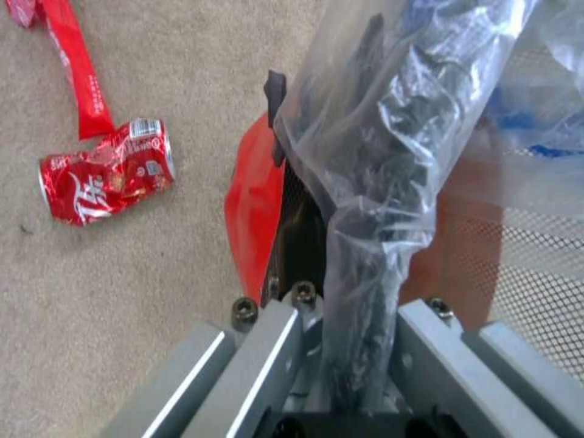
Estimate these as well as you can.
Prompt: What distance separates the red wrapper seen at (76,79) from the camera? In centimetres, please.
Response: 31.1 centimetres.

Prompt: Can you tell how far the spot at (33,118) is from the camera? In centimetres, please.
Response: 31.7 centimetres.

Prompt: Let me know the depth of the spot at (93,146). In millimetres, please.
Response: 335 millimetres.

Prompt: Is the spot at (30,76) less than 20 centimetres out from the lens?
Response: No.

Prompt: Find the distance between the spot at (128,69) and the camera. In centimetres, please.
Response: 35.4 centimetres.

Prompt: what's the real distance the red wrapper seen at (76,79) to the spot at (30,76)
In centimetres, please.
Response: 5.5 centimetres.

